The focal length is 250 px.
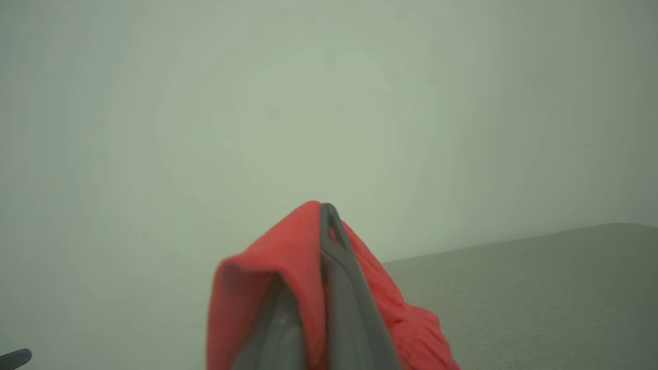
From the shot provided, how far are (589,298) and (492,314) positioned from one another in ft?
0.545

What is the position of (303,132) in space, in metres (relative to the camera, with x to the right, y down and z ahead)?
(-0.059, -0.164, 0.581)

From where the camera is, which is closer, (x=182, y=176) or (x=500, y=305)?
(x=500, y=305)

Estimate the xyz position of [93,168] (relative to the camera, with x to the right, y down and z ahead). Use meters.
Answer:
(-0.515, -0.077, 0.533)

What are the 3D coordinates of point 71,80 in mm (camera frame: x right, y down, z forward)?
(-522, -249, 484)

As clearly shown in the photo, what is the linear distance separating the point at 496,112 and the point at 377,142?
0.320 metres

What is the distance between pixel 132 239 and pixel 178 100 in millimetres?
340

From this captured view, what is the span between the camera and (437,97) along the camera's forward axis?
599mm

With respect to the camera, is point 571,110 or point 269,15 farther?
point 571,110

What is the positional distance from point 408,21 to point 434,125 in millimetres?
235

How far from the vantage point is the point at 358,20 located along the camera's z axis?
0.534 metres

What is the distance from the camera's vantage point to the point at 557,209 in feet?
2.389

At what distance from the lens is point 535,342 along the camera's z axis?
1.086 ft

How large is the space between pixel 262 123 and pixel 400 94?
324 millimetres

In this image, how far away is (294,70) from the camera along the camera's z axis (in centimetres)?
54.5

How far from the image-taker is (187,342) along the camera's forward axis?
669 millimetres

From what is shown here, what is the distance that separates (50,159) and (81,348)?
49.2 cm

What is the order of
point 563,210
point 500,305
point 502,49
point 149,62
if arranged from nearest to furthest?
1. point 500,305
2. point 149,62
3. point 502,49
4. point 563,210

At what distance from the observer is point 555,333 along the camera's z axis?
34.0cm

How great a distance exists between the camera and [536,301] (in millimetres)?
405

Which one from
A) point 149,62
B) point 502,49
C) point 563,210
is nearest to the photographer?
point 149,62

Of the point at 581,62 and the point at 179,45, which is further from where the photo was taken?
the point at 581,62

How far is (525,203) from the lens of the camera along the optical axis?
0.705 metres
